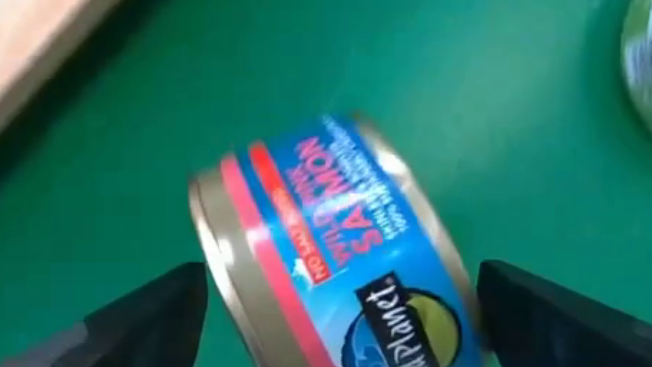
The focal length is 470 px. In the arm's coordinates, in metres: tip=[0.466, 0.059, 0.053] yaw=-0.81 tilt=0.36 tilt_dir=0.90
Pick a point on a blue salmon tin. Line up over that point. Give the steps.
Blue salmon tin: pixel (337, 278)
Spot straight below the gripper: (348, 284)
Error right in the image: about -0.002 m
Error up in the image: about 0.005 m
Image right, in the arm's axes = (cos(yaw), sin(yaw)) = (cos(-0.81), sin(-0.81)) = (0.689, -0.724)
Image up, in the arm's axes = (-sin(yaw), cos(yaw)) = (0.724, 0.689)
Move = error right * image right + error up * image up = -0.002 * (0.689, -0.724) + 0.005 * (0.724, 0.689) = (0.002, 0.005) m
New position = tip + move = (0.466, 0.059) + (0.002, 0.005) = (0.468, 0.064) m
Distance to move = sqrt(0.002^2 + 0.005^2) = 0.005 m
Already lined up (within 0.02 m)? 0.005 < 0.02, so yes
